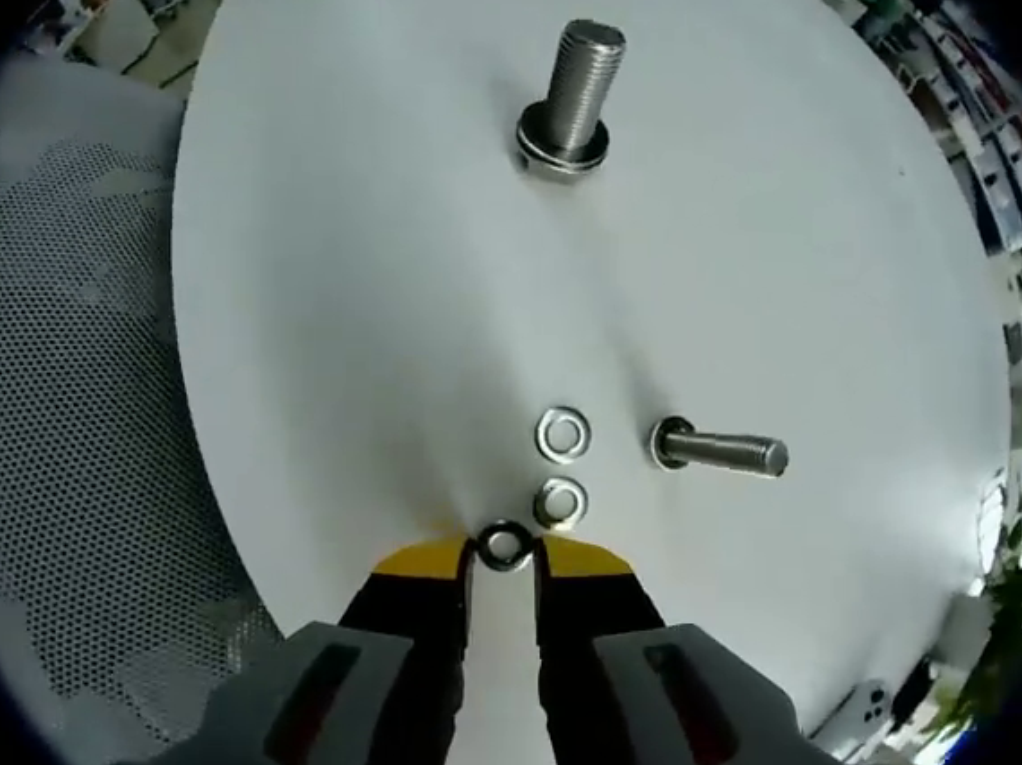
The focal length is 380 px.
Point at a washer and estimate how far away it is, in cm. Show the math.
Location: (558, 416)
Endpoints: (562, 407), (562, 463)
Apparent size = 463 - 407 = 56 px
True size ≈ 1.9 cm
Depth = focal length * true size / apparent size = 380 * 1.9 / 56 = 12.9 cm
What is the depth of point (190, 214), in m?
0.13
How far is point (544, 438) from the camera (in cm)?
12.4
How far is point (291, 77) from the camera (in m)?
0.14
